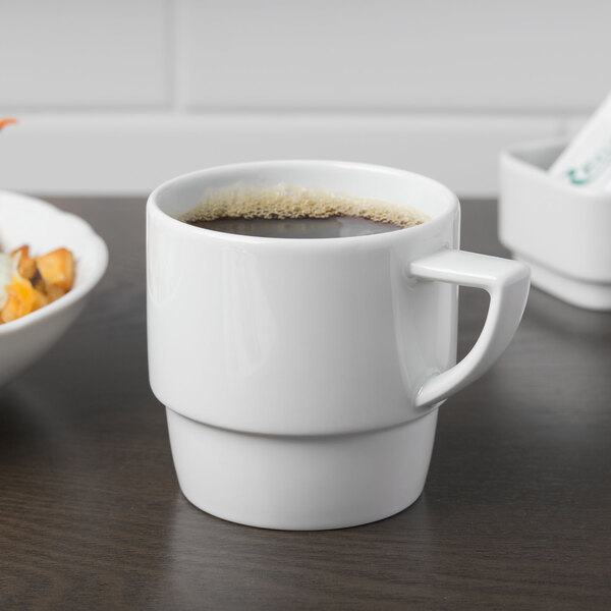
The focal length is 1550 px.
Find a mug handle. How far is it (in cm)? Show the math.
Location: (498, 317)
Endpoints: (457, 390), (488, 256)
Size in pixels = √((488 − 457)² + (390 − 256)²) = 138 px
Actual size ≈ 3.6 cm
Distance from the camera = focal length × actual size ÷ size in pixels = 1550 × 3.6 ÷ 138 = 40.4 cm
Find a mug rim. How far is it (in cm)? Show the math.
Location: (306, 241)
Endpoints: (147, 202), (458, 205)
Size in pixels = √((458 − 147)² + (205 − 202)²) = 311 px
Actual size ≈ 8.4 cm
Distance from the camera = focal length × actual size ÷ size in pixels = 1550 × 8.4 ÷ 311 = 41.9 cm
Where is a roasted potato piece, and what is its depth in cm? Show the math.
Location: (29, 268)
Endpoints: (16, 248), (45, 293)
Size in pixels = √((45 − 16)² + (293 − 248)²) = 54 px
Actual size ≈ 1.9 cm
Distance from the camera = focal length × actual size ÷ size in pixels = 1550 × 1.9 ÷ 54 = 54.5 cm
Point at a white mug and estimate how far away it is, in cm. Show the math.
Location: (312, 347)
Endpoints: (183, 491), (452, 195)
Size in pixels = √((452 − 183)² + (491 − 195)²) = 400 px
Actual size ≈ 10.7 cm
Distance from the camera = focal length × actual size ÷ size in pixels = 1550 × 10.7 ÷ 400 = 41.5 cm
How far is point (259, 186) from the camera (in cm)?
47.0
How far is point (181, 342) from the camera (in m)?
0.419
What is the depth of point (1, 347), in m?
0.467
